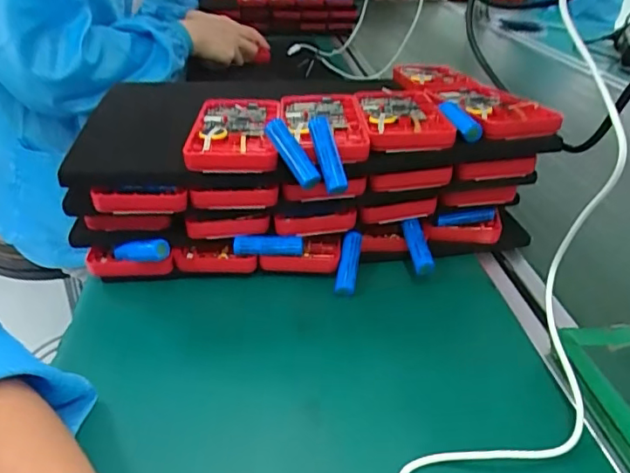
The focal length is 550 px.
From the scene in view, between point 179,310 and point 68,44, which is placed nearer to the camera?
point 179,310

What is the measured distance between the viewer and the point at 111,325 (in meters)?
0.407

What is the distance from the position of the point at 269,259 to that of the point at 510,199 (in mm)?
201

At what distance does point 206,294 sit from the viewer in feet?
1.374

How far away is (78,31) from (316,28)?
618mm

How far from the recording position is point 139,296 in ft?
1.360

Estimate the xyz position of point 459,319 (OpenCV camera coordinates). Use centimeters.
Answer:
(10.0, 5.8, 38.0)

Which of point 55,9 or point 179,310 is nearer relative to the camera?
point 179,310

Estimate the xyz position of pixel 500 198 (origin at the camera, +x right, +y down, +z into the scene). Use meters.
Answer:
(0.148, -0.030, 0.438)

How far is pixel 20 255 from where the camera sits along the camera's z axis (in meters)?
0.896

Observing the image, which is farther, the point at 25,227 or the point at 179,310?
the point at 25,227

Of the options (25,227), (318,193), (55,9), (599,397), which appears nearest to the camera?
(599,397)

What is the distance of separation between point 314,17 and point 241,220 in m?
0.839

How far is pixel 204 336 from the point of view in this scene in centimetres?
40.8

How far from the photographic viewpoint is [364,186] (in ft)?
1.298

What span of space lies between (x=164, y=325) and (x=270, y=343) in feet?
0.271

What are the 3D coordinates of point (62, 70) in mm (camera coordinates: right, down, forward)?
(-306, -201, 662)

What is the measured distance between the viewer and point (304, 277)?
41.5 cm

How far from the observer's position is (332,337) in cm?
39.6

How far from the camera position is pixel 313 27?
1.197 meters

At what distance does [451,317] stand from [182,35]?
2.030ft

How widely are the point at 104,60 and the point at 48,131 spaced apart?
156 millimetres

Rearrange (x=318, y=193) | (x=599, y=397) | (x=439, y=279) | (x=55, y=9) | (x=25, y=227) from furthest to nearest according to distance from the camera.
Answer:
1. (x=25, y=227)
2. (x=55, y=9)
3. (x=439, y=279)
4. (x=318, y=193)
5. (x=599, y=397)
